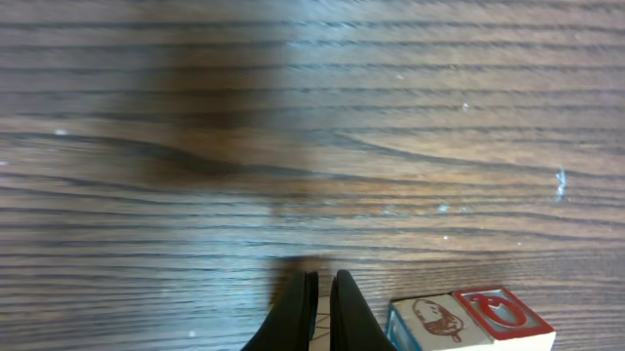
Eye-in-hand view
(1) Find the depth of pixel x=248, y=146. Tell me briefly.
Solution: 4.2 inches from the camera.
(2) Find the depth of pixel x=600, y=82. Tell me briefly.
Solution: 5.0 inches from the camera.
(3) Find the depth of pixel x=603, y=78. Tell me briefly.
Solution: 5.0 inches from the camera.
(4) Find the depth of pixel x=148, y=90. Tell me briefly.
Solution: 3.8 inches from the camera.
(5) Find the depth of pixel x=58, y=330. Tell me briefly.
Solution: 4.5 inches from the camera.
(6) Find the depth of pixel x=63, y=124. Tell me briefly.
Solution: 3.7 inches from the camera.
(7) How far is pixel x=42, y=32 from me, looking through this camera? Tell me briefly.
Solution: About 3.4 inches from the camera.
